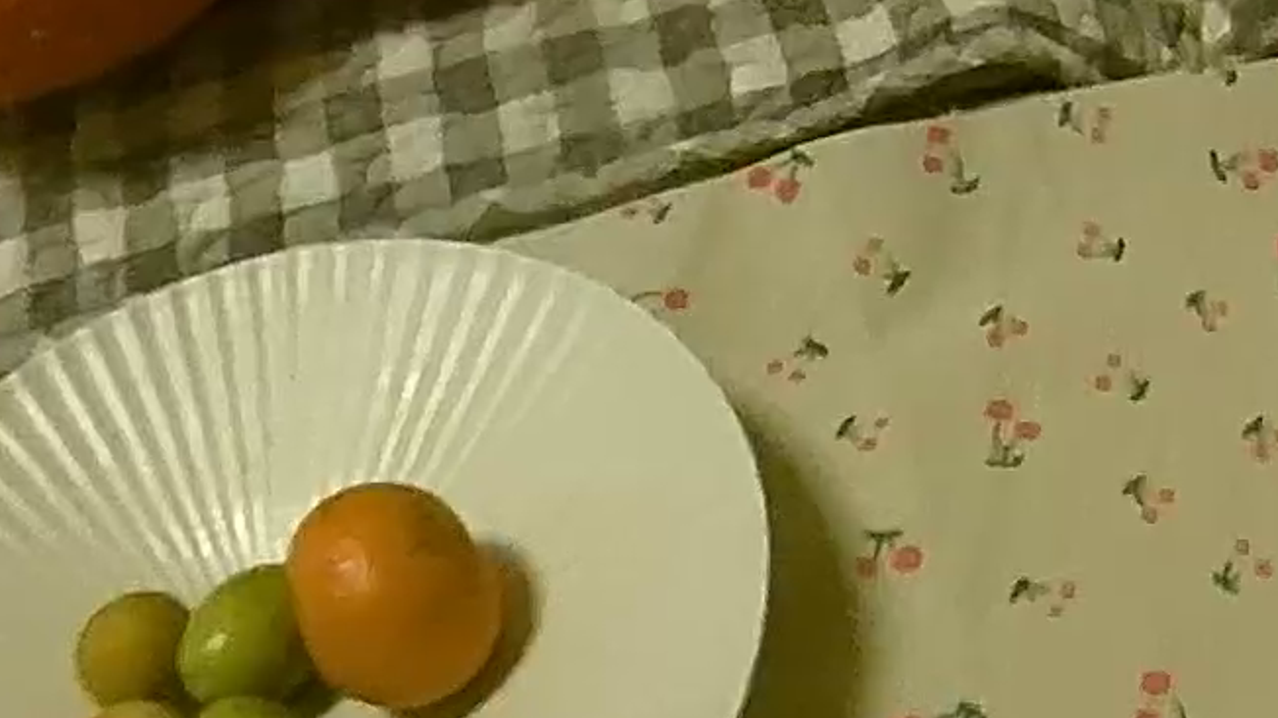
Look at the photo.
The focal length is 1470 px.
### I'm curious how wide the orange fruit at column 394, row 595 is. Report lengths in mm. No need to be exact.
The orange fruit at column 394, row 595 is approximately 39 mm in width.

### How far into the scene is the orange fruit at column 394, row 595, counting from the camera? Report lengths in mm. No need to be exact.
The depth at the orange fruit at column 394, row 595 is 268 mm.

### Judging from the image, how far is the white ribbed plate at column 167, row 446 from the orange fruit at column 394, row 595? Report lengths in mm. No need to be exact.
The straight-line distance between the white ribbed plate at column 167, row 446 and the orange fruit at column 394, row 595 is 102 mm.

